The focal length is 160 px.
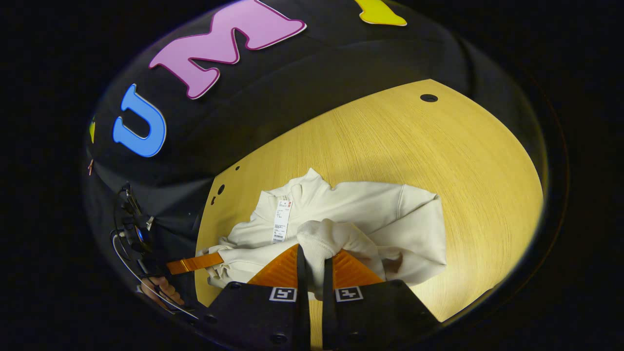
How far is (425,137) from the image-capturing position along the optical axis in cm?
26.2

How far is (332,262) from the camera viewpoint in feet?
0.337

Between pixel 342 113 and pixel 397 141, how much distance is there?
23.0 centimetres

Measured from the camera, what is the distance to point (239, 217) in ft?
1.398

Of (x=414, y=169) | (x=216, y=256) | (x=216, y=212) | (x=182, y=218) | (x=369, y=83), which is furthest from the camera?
(x=182, y=218)

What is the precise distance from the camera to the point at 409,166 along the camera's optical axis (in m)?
0.253

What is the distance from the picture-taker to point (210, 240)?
0.453 m

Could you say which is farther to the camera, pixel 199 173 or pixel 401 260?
pixel 199 173

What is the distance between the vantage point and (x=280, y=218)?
329 millimetres

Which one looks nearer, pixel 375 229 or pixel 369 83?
pixel 375 229

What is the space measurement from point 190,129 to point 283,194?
0.382 metres

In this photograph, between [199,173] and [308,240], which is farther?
[199,173]

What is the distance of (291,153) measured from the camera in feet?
1.517

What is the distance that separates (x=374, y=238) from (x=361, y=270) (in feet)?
0.426

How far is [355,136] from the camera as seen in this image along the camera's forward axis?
1.218 feet

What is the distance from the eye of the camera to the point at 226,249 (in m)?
0.317

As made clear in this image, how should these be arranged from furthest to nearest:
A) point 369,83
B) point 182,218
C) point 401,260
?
point 182,218 → point 369,83 → point 401,260

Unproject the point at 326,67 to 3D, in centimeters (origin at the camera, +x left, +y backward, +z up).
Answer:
(-3.9, -32.5, 35.1)

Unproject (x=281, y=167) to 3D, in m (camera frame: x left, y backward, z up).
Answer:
(0.092, -0.451, 0.037)

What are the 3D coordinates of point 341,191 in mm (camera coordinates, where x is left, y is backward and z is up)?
(-52, -283, -25)

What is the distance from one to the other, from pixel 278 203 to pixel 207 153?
0.393 m

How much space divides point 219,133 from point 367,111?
0.483m

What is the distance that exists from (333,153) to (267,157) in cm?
25.5
